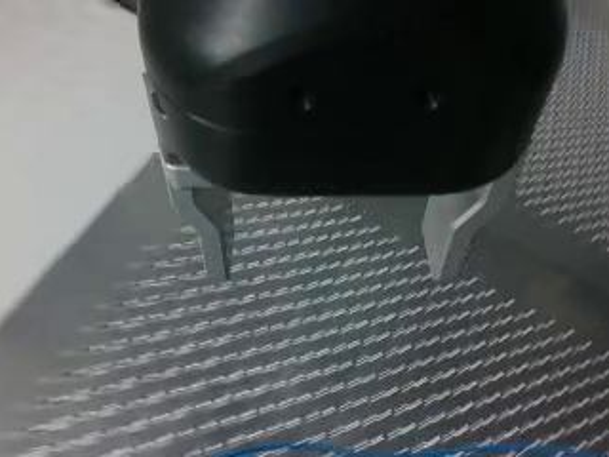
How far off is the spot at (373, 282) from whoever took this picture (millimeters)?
494 mm
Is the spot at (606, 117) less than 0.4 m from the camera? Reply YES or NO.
NO
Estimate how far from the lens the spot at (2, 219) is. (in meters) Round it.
0.42 m
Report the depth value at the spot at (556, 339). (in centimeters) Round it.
52 cm
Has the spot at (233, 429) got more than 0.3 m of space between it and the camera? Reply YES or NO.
YES
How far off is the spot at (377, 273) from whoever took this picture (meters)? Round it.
0.50 m
